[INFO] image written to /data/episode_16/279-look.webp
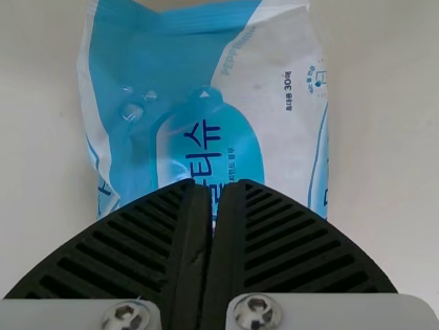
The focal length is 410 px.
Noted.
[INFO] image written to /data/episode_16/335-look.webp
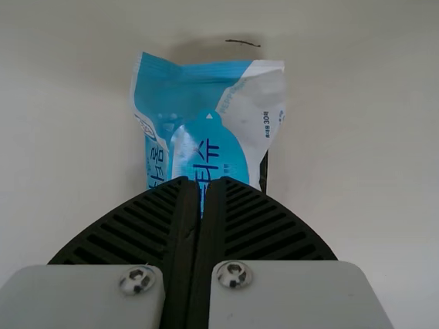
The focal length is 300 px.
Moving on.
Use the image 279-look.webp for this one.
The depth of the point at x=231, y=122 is 15.0 centimetres.
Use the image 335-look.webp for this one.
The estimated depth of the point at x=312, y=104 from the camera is 20.0 centimetres.
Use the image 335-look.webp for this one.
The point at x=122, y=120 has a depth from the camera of 19.8 centimetres.
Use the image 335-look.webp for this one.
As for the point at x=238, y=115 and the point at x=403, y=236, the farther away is the point at x=403, y=236.
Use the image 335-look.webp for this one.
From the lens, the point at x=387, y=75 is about 19.7 centimetres away.
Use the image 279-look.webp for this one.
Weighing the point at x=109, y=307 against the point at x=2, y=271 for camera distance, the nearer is the point at x=109, y=307.
